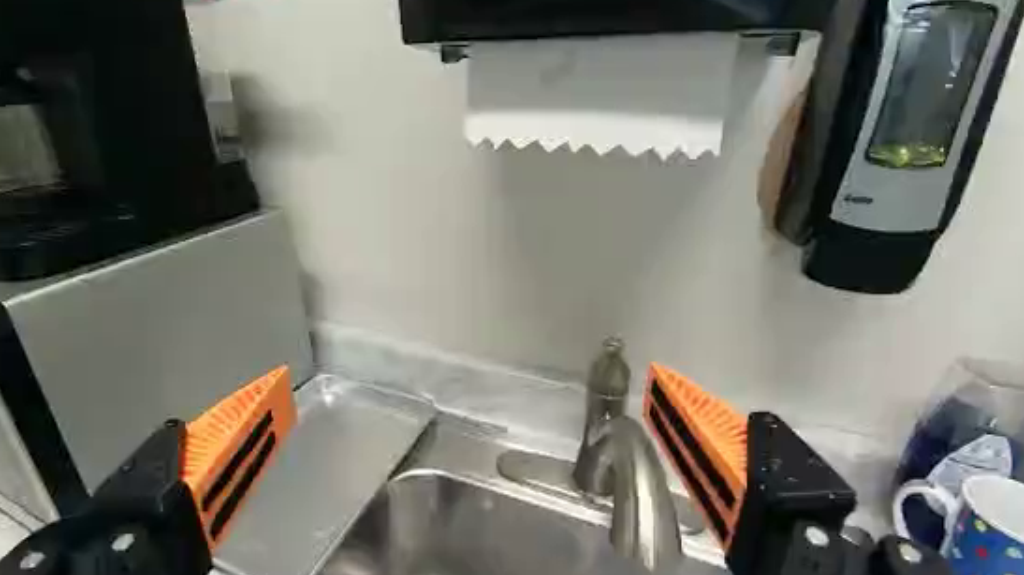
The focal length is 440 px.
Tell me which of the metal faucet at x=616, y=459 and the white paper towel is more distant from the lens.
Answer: the metal faucet
